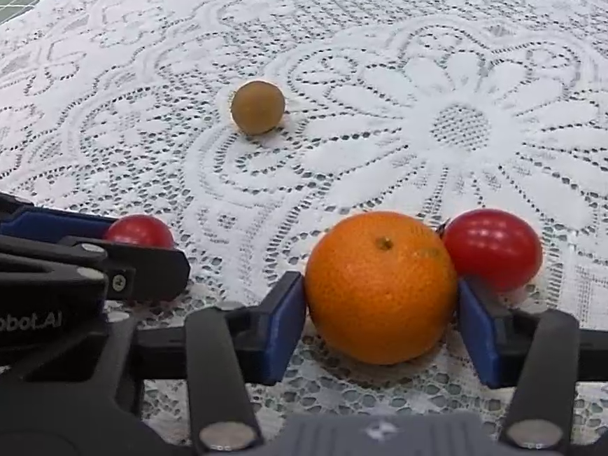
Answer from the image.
> To pass between the yellow-green fruit at 259,104 and the red cherry tomato at 493,246 without going around either, which side of the yellow-green fruit at 259,104 should the fingers skim past, left or right?
right
> Assuming identical actual sizes, which would cover more pixels: the yellow-green fruit at 259,104 or the red cherry tomato at 493,246?
the red cherry tomato
> Which side edge, left or right, could the red cherry tomato at 493,246 reach with the shorter sideways trip?
right
